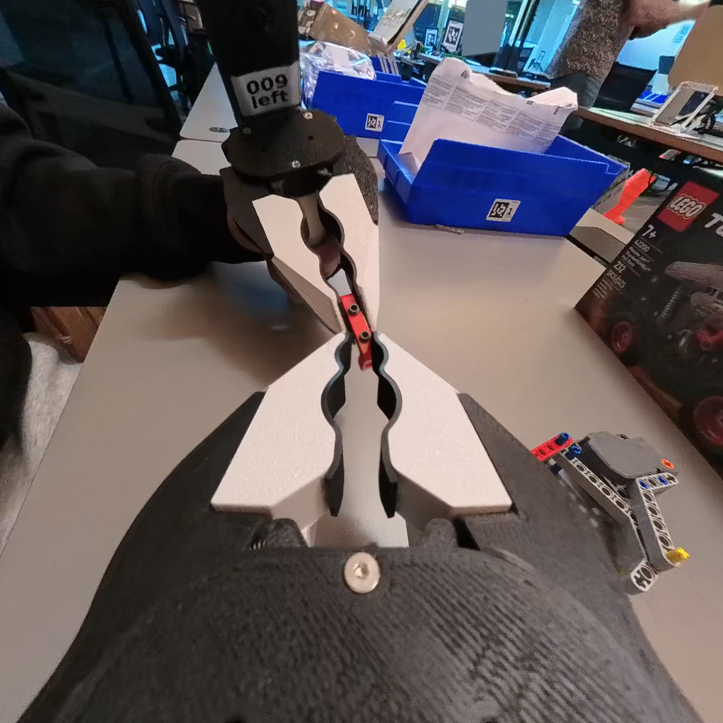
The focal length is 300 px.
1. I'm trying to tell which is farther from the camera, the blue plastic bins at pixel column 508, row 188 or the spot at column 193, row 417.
blue plastic bins at pixel column 508, row 188
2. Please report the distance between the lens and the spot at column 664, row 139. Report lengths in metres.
1.313
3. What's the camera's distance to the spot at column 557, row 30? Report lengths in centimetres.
401.3
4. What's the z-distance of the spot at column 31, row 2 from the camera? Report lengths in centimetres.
68.1
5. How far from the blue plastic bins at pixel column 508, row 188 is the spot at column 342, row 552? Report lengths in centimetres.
48.2
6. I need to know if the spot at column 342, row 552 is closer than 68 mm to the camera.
Yes
